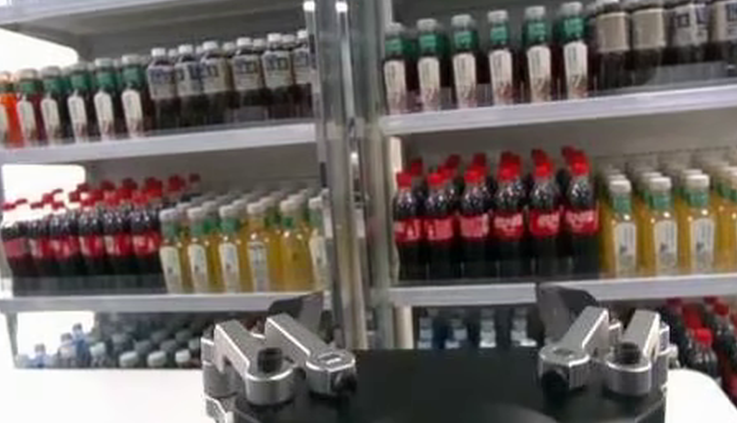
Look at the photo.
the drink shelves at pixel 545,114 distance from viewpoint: 102.6 cm
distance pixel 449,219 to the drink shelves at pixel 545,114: 28.2 cm
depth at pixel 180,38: 154.5 cm
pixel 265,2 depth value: 130.0 cm
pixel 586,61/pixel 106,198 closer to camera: Pixel 586,61
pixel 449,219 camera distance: 110.9 cm
